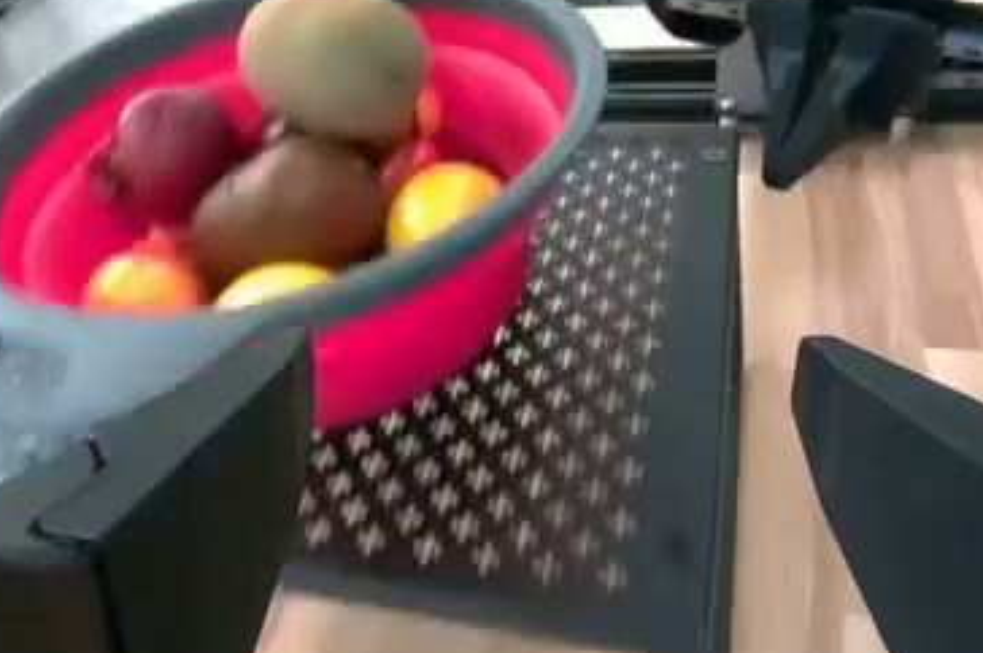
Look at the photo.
If this photo were printed and then turned round through a half circle, which side would the brownish-green fruit @ (330, 39) be on, right or left?

Right.

Which gripper side, right or left, should face the brownish-green fruit @ (330, 39) for a sideways push, as the camera sees it?

Left.

